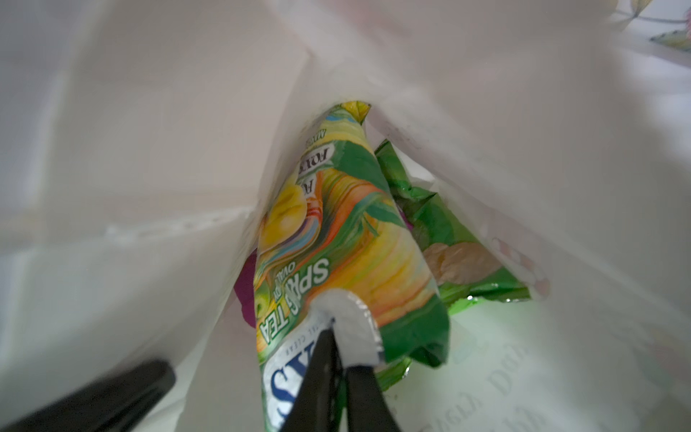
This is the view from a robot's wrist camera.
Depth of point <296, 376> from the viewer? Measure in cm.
8.9 cm

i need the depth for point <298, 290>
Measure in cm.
9.8 cm

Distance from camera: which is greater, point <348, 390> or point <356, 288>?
point <356, 288>

